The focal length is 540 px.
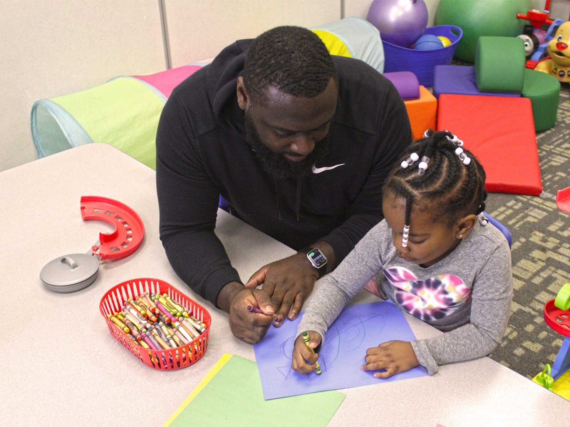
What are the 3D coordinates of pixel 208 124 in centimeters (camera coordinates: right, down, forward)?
(-16, -19, 115)

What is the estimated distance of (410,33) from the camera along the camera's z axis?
3285mm

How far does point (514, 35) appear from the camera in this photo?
380 centimetres

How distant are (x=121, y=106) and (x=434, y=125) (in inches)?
67.0

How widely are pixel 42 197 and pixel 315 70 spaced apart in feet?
2.75

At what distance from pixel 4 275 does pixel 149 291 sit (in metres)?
0.32

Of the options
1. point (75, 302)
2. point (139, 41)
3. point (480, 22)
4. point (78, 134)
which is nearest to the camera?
point (75, 302)

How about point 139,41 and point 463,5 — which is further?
point 463,5

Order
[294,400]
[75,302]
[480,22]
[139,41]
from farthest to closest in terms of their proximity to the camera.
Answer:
[480,22] → [139,41] → [75,302] → [294,400]

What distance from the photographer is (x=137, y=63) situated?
8.10 feet

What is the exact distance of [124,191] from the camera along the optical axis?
141 cm

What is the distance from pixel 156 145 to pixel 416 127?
201 centimetres

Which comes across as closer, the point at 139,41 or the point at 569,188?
the point at 569,188

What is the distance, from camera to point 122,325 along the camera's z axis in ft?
3.20

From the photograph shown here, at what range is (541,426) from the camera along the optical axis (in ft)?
2.64

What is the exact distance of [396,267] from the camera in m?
1.04

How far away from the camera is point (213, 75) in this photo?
1.15 m

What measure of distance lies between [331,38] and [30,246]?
2063 millimetres

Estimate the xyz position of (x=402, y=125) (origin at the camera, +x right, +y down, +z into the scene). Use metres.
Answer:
(0.26, -0.20, 1.20)

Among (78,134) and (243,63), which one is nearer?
(243,63)

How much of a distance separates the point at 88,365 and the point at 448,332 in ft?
2.08

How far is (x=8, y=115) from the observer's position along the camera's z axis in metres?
2.12

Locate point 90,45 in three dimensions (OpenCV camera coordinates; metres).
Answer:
(-0.81, -0.70, 2.26)
